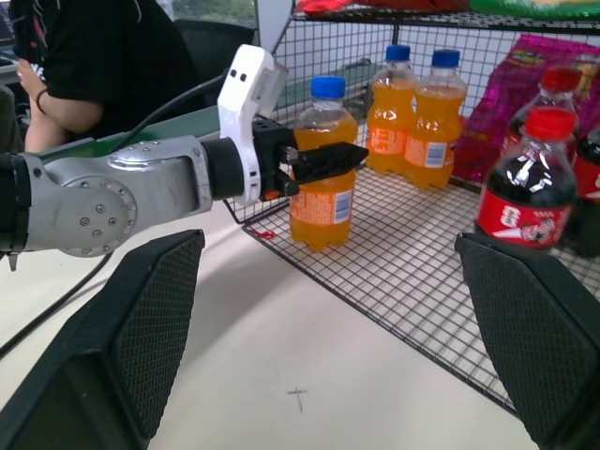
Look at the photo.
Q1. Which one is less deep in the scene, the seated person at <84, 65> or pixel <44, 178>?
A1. pixel <44, 178>

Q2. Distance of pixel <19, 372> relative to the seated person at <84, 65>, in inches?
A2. 27.7 in

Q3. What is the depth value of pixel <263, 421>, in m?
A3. 0.238 m

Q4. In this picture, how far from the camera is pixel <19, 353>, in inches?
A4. 11.1 in

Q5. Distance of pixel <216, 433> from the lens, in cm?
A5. 23.2 cm

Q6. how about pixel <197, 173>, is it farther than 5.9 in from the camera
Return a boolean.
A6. true

